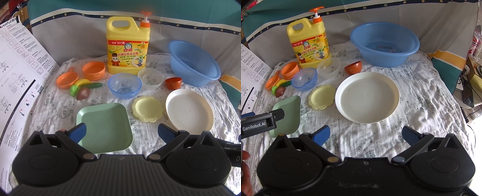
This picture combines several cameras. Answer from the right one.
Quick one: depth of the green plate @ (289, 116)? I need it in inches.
roughly 11.9 in
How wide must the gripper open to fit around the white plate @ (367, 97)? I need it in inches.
roughly 7.4 in
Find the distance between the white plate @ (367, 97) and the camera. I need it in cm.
roughly 33.8 cm
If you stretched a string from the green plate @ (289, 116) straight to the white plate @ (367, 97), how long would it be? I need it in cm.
roughly 26.6 cm
